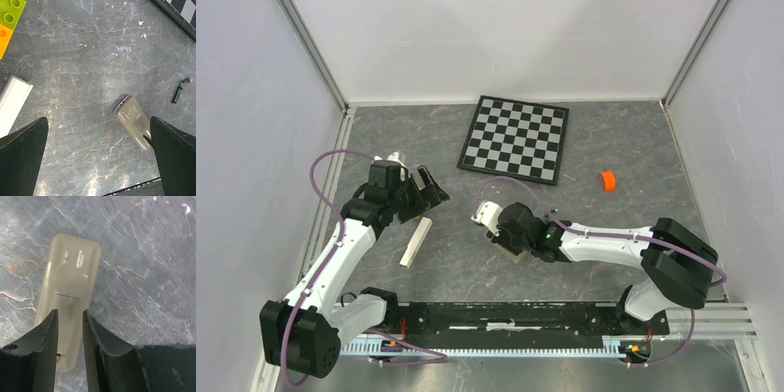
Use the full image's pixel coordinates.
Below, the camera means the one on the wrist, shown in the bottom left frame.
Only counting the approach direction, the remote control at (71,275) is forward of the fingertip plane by 3.6 centimetres.
